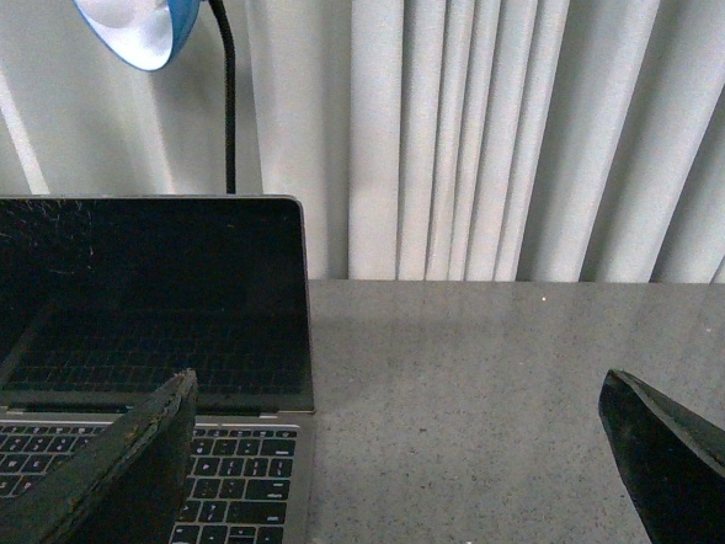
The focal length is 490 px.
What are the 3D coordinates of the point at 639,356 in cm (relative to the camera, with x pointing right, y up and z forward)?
(28.4, -8.7, 50.5)

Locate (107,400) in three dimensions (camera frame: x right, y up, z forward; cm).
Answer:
(-21.7, -11.0, 40.9)

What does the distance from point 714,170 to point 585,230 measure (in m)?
0.150

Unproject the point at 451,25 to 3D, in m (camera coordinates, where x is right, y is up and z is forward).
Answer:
(0.083, 0.232, 0.461)

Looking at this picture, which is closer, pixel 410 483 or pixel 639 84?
pixel 410 483

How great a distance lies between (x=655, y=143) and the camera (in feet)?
1.792

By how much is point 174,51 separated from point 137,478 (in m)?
0.359

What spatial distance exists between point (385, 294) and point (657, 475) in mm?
512

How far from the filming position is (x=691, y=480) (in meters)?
0.078

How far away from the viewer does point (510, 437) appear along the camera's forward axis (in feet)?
1.346

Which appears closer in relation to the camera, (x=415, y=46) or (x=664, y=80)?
(x=415, y=46)

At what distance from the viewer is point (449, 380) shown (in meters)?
0.468

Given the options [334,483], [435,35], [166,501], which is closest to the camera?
[166,501]

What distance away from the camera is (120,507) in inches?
2.80

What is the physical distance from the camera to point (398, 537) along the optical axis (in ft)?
1.095

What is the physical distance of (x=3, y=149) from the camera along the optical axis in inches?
22.09

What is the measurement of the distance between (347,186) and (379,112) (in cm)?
11.7

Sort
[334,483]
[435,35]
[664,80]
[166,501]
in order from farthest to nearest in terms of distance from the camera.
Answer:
[664,80], [435,35], [334,483], [166,501]

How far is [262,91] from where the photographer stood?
0.507 meters

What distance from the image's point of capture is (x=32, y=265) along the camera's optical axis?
32.5 centimetres

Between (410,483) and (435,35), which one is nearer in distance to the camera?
(410,483)

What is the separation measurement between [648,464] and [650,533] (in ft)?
0.043

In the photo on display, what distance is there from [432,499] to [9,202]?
0.348 meters
